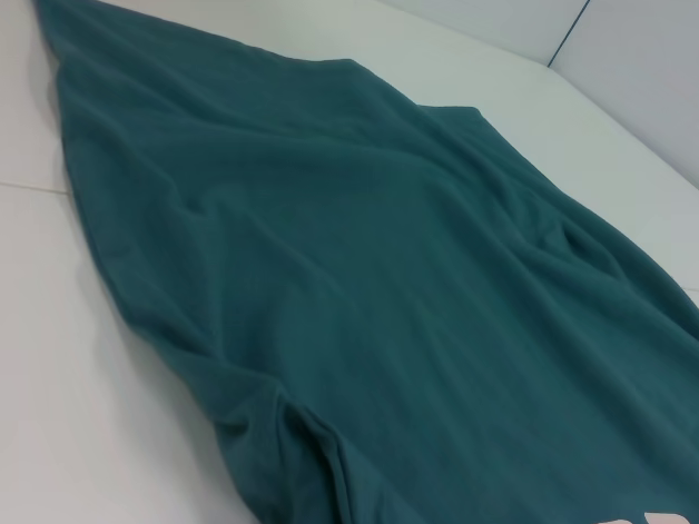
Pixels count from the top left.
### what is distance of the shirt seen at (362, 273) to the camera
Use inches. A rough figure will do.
14 inches.

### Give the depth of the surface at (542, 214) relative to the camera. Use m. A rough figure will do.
0.53 meters.

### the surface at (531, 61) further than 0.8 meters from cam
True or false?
True.

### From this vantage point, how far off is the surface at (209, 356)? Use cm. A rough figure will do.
25 centimeters.

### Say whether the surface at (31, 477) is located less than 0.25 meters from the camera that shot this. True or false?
True.

